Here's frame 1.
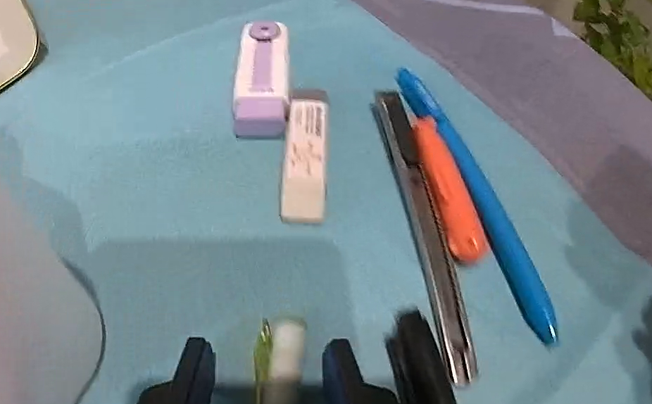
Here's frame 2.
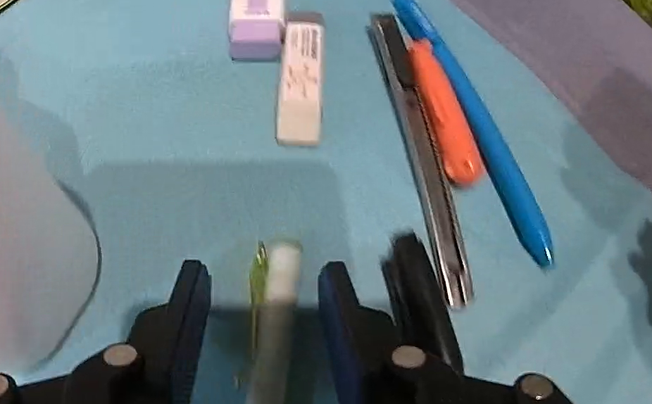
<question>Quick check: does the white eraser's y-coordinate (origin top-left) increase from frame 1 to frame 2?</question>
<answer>No</answer>
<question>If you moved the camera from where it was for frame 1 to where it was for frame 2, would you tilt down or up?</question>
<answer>Down</answer>
